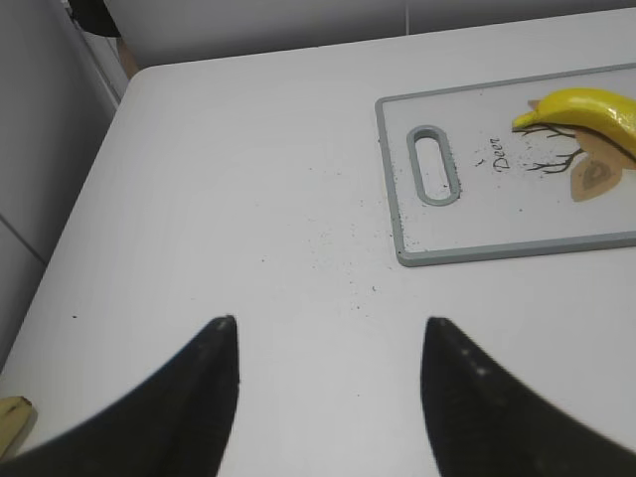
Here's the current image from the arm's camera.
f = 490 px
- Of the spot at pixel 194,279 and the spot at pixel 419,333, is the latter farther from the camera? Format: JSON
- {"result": false}
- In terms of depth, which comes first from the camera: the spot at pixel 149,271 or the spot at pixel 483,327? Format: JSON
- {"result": "spot at pixel 483,327"}
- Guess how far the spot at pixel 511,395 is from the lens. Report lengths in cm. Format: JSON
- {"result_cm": 8.3}
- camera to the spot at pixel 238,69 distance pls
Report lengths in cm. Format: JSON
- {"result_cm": 65.2}
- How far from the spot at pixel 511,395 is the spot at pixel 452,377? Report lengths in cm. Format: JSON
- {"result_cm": 1.4}
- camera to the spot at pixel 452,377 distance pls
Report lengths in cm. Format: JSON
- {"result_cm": 9.5}
